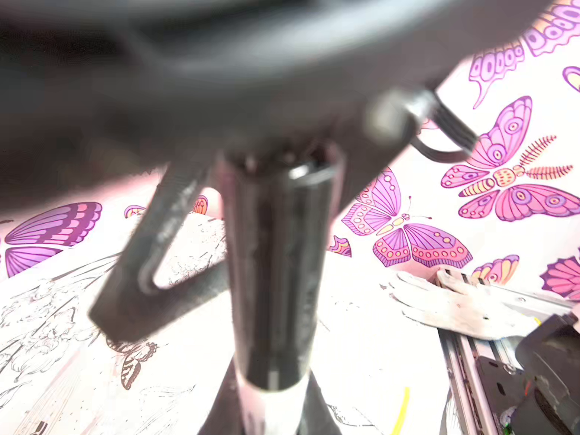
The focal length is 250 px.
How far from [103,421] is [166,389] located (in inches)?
2.57

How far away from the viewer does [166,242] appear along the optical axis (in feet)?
0.233

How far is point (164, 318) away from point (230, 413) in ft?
0.097

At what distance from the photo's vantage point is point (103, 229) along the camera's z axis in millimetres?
560

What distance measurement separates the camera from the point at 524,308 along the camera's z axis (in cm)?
50.1

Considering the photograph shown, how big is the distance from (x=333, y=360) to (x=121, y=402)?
0.267 m

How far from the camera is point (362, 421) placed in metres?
0.305

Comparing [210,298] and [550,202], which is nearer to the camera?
[210,298]

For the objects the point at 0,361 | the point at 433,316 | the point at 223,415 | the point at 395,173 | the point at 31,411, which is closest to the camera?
the point at 223,415

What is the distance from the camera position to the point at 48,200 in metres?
0.031

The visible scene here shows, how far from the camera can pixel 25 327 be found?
0.333 metres

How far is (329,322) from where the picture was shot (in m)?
0.417

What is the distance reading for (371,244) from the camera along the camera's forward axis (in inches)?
24.04

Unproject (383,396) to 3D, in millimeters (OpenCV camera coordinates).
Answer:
(114, 207, 326)

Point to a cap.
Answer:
(274, 264)

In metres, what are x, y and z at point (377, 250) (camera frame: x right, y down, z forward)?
(0.203, 0.073, 0.612)

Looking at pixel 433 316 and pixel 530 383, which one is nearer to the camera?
pixel 530 383

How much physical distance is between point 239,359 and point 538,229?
0.640 meters
